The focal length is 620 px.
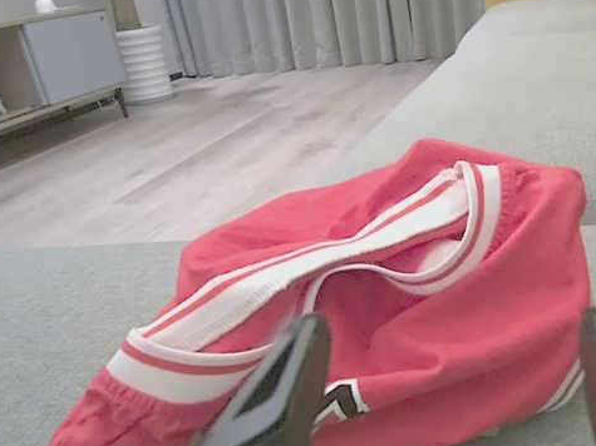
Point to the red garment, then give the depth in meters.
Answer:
[397, 308], 0.233 meters

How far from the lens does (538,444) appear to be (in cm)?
23.0

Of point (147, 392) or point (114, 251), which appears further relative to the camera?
point (114, 251)

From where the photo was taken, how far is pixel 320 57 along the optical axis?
389.2 centimetres

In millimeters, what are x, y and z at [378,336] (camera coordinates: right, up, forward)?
(29, -42, 229)

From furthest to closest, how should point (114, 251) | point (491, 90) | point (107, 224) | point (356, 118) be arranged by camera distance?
1. point (356, 118)
2. point (107, 224)
3. point (491, 90)
4. point (114, 251)

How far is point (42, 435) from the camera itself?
1.013 feet

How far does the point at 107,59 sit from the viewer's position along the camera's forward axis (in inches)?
122.58

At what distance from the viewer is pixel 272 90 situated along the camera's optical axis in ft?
11.009

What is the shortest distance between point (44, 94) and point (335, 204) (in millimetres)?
2760

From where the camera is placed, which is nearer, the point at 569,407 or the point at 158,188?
the point at 569,407

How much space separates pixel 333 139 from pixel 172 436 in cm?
210.8

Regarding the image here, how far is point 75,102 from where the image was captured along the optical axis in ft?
9.661

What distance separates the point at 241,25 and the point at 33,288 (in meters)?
3.722

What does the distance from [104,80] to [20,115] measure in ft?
1.571

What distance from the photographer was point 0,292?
1.604 feet

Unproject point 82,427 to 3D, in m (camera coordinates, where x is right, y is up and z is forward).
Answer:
(-0.075, -0.073, 0.235)

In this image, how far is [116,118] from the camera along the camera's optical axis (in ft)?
10.742
